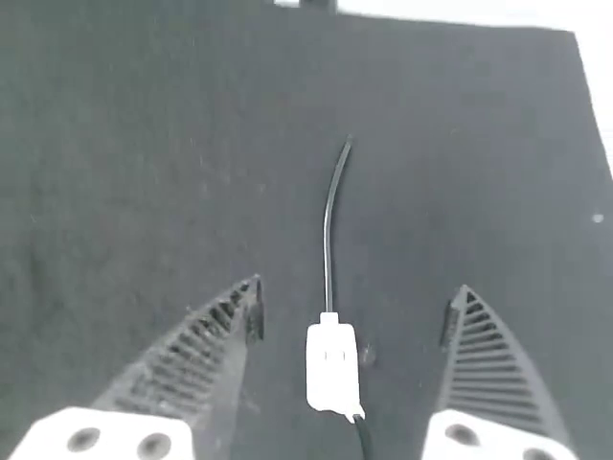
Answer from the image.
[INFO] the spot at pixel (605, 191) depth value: 39.3 cm.
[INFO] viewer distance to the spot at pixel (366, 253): 32.2 cm.
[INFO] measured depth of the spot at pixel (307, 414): 27.9 cm.
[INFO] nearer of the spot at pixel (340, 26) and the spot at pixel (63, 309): The spot at pixel (63, 309).
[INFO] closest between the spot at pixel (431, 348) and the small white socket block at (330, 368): The small white socket block at (330, 368).
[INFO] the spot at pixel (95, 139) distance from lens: 28.8 cm.
